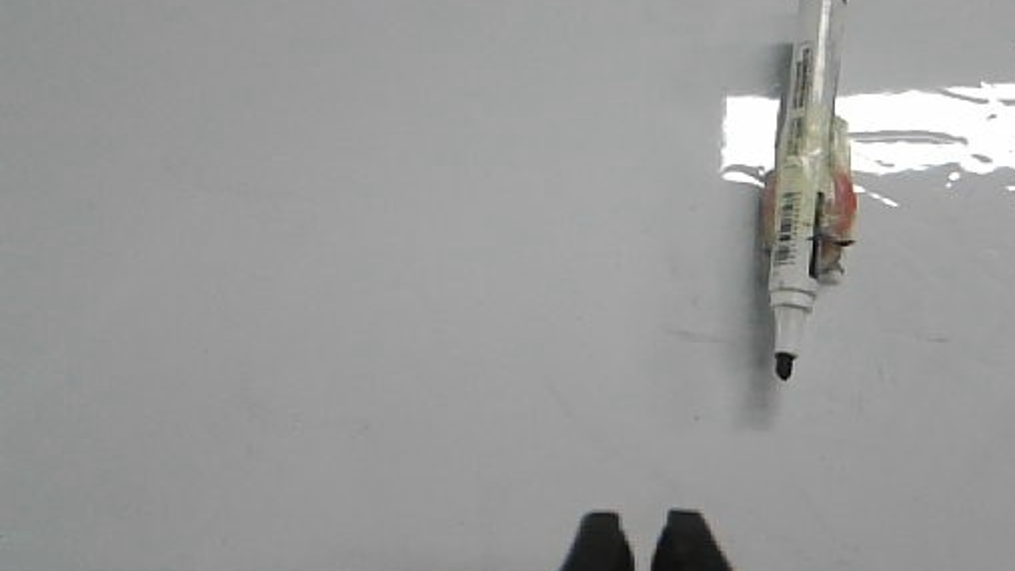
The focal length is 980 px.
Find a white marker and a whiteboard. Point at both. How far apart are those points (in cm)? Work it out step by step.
White marker: pixel (803, 161), depth ≈ 30.3 cm
Whiteboard: pixel (385, 153), depth ≈ 33.5 cm
Offset in the image plane ≈ 13.7 cm
Depth offset = 33.5 - 30.3 = 3.2 cm
Total distance = sqrt(offset in the image plane^2 + depth offset^2) = sqrt(13.7^2 + 3.2^2) = 14.1 cm
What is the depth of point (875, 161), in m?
0.331
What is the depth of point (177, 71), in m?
0.346
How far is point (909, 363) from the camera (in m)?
0.308
